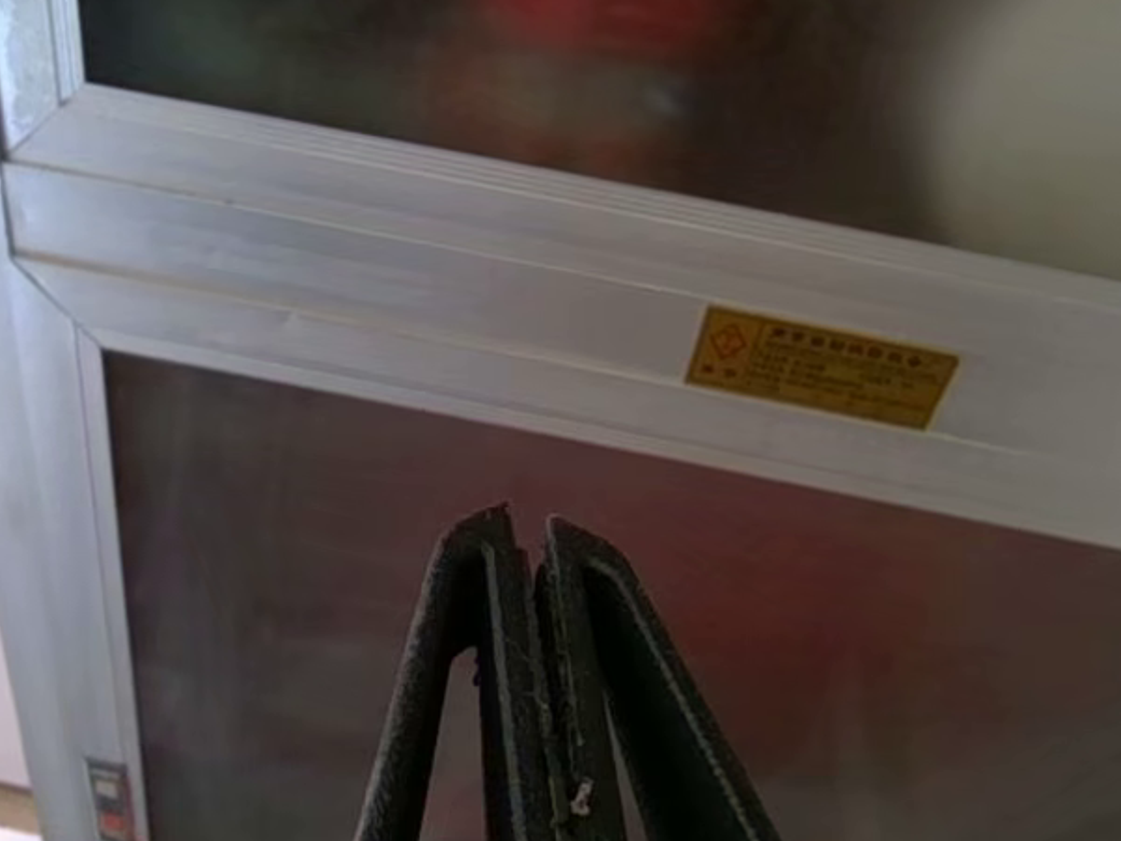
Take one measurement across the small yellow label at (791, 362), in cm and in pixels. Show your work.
Real span ≈ 8.6 cm
Edge pixels: (694, 343), (948, 395)
Apparent span = sqrt((948 - 694)^2 + (395 - 343)^2) = 259 px
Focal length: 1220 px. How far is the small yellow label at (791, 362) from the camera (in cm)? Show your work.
Depth = focal length * real span / apparent span = 1220 * 8.6 / 259 = 40.5 cm
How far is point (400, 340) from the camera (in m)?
0.437
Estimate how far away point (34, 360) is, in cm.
48.2
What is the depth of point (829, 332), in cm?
40.0
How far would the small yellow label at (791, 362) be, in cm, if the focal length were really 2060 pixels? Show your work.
Depth = focal length * real span / apparent span = 2060 * 8.6 / 259 = 68.4 cm
